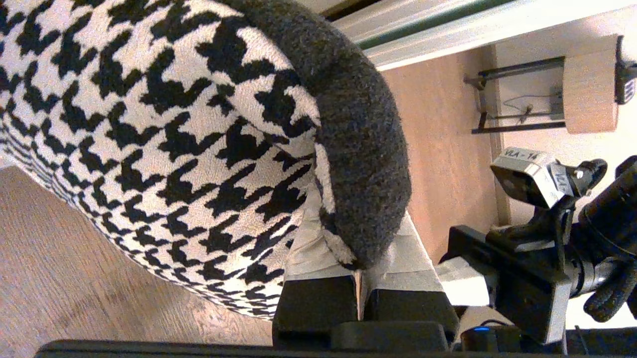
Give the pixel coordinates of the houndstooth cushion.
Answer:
[164,130]

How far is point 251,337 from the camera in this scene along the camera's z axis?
78.1 centimetres
